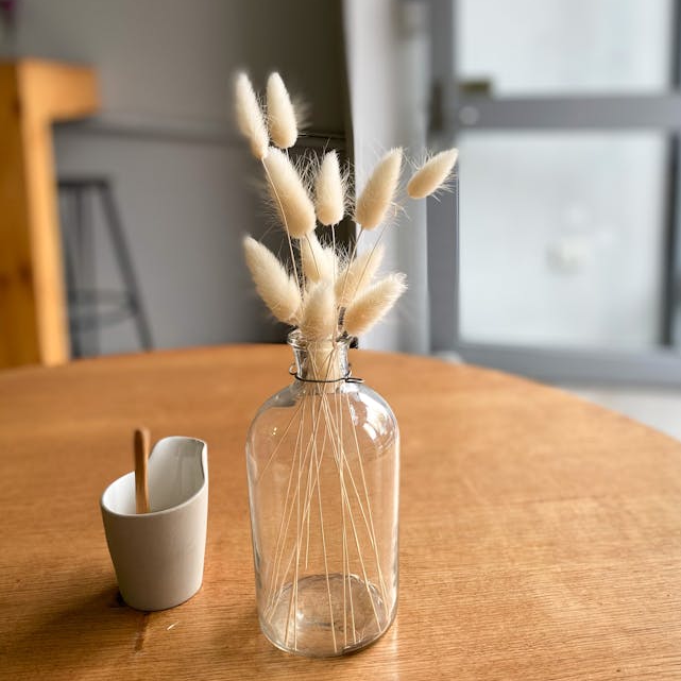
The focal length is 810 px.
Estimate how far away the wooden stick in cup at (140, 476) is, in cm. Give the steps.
Edges: (141, 428), (140, 514)
Real size ≈ 6.1 cm
Size in pixels = √((141 − 140)² + (514 − 428)²) = 86 px
Distance = focal length × real size ÷ size in pixels = 810 × 6.1 ÷ 86 = 57.5 cm
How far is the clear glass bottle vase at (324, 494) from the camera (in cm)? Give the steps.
Edges: (340, 341), (338, 656)
Real size ≈ 20.7 cm
Size in pixels = √((340 − 338)² + (656 − 341)²) = 315 px
Distance = focal length × real size ÷ size in pixels = 810 × 20.7 ÷ 315 = 53.2 cm
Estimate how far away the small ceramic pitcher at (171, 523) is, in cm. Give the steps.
Edges: (160, 439), (160, 611)
Real size ≈ 11.9 cm
Size in pixels = 611 − 439 = 172 px
Distance = focal length × real size ÷ size in pixels = 810 × 11.9 ÷ 172 = 56.0 cm
